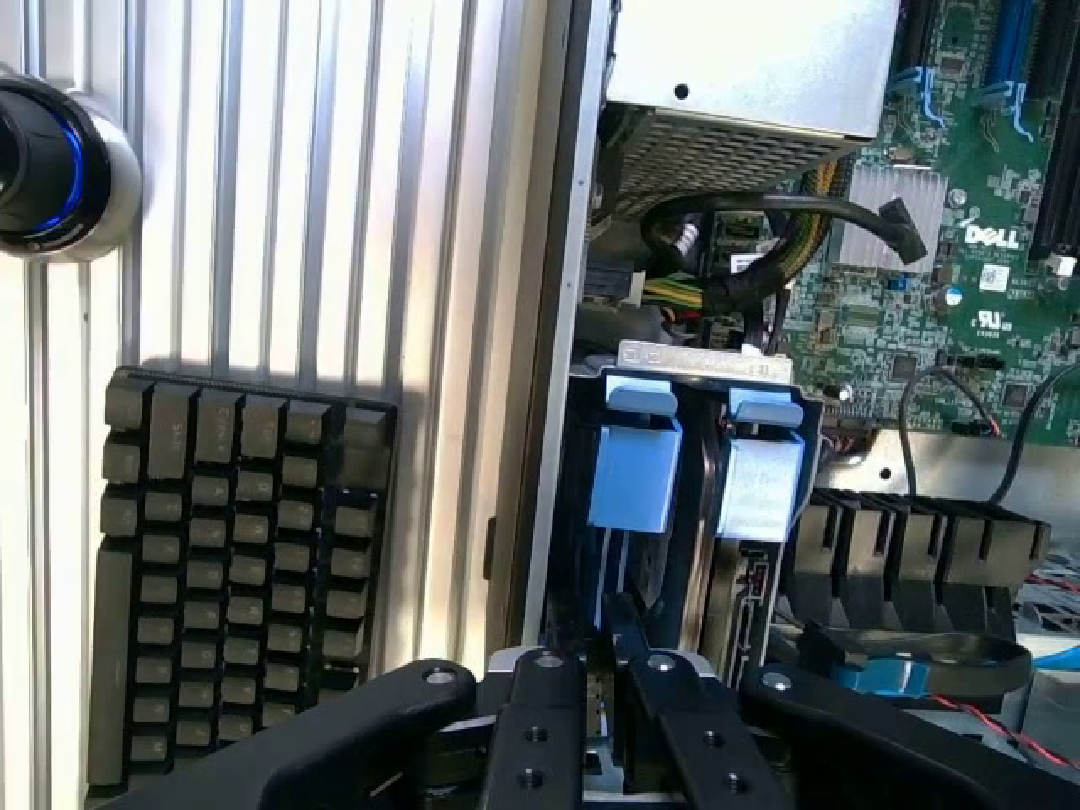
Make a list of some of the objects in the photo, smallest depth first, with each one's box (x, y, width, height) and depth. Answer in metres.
1. black power connector cable: [641, 192, 285, 120]; 0.220 m
2. black keyboard: [88, 370, 307, 432]; 0.281 m
3. silver heat sink: [837, 165, 111, 110]; 0.284 m
4. green motherboard: [781, 0, 299, 446]; 0.303 m

